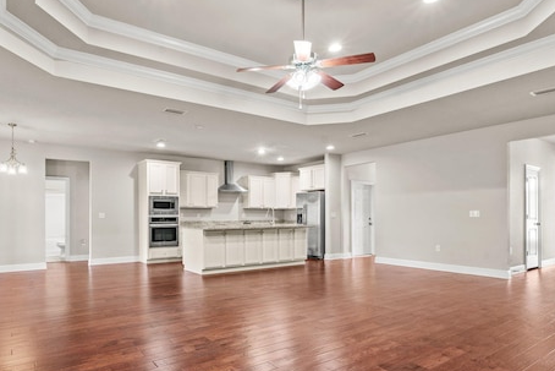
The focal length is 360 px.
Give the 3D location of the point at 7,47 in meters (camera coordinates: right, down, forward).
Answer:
(-2.47, -1.27, 3.10)

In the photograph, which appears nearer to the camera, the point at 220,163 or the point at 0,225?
the point at 0,225

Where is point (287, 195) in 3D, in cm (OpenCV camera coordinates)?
(25, 32, 1073)

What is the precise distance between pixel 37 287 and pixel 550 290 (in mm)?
7678

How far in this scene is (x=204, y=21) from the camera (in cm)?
371

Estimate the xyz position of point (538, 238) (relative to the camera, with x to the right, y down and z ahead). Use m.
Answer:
(5.28, 1.12, 7.94)

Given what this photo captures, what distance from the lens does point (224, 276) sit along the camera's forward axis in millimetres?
6358

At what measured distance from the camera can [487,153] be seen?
6974mm

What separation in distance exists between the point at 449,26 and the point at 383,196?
4.85 m

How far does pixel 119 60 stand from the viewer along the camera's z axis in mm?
4026

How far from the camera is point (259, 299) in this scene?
461 cm

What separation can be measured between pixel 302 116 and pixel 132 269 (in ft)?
14.7

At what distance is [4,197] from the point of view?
653 cm

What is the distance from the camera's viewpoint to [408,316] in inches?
157

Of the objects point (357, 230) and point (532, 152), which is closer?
point (532, 152)

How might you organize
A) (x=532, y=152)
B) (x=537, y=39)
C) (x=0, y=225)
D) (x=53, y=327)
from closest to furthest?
(x=53, y=327)
(x=537, y=39)
(x=0, y=225)
(x=532, y=152)

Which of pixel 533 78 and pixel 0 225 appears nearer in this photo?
pixel 533 78

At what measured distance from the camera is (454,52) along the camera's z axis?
4.52 meters

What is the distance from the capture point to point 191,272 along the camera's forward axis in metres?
6.69

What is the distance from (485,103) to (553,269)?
4381mm

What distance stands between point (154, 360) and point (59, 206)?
448 inches

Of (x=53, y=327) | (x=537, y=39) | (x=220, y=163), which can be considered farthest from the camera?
(x=220, y=163)

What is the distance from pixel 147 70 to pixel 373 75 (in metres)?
3.03
